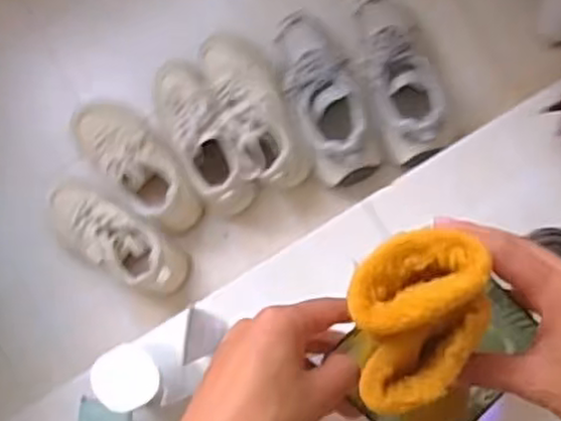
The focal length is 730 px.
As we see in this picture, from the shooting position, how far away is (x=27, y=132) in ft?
3.831

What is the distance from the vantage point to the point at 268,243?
1.072 metres

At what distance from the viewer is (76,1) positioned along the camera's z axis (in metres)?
1.175

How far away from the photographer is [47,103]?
117.6 cm

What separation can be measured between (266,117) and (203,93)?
0.339 feet

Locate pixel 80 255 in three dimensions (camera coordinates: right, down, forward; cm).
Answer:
(-28.9, 6.5, 105.1)

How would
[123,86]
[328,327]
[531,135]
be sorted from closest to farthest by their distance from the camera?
[328,327], [531,135], [123,86]

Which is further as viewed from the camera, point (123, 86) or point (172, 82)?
point (123, 86)

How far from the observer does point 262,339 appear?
0.349 metres

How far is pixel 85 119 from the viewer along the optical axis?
1.055 metres

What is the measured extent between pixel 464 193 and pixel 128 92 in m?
0.569

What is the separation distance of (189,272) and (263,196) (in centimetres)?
15.3

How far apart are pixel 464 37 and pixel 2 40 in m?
0.704

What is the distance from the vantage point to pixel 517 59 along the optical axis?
3.491 ft

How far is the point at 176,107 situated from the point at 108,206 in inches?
6.99

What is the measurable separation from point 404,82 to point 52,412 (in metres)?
0.636

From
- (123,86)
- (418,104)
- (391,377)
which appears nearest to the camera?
(391,377)

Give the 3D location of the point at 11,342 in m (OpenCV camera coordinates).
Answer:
(-0.389, 0.192, 1.046)

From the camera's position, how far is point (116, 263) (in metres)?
1.004

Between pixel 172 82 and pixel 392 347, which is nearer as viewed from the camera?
pixel 392 347

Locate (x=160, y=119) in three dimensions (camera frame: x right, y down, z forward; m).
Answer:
(-0.175, -0.132, 1.081)

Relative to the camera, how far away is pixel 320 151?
999 millimetres

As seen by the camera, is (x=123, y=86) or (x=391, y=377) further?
(x=123, y=86)
